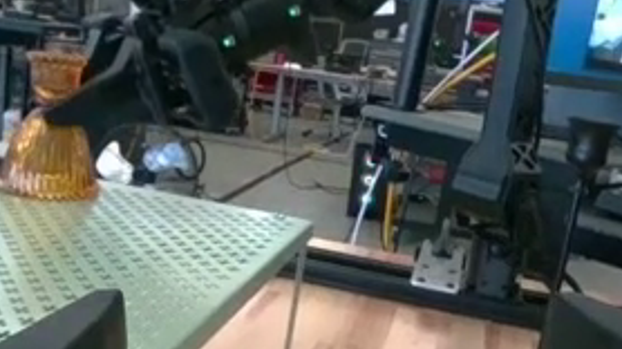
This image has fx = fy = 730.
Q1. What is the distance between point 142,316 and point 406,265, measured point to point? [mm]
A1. about 429 millimetres

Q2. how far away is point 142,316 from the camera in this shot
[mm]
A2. about 297 millimetres

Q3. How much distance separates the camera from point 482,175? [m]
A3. about 0.667 metres

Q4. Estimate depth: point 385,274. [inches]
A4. about 26.6 inches

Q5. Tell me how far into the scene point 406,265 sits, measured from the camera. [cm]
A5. about 69.4 centimetres

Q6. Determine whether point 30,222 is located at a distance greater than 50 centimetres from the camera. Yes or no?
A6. no

